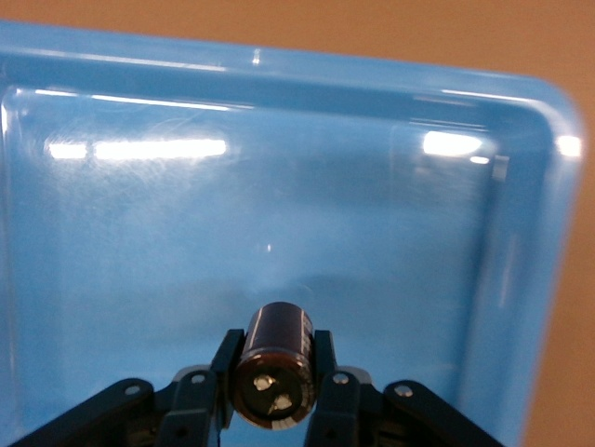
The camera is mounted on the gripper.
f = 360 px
What's the depth to the spot at (x=570, y=383)? A rough figure will do.
244 millimeters
Depth to the spot at (x=366, y=141), please. A rough figure will do.
208 millimeters
Which one is more distant from the lens: the spot at (x=377, y=139) or the capacitor?
the spot at (x=377, y=139)
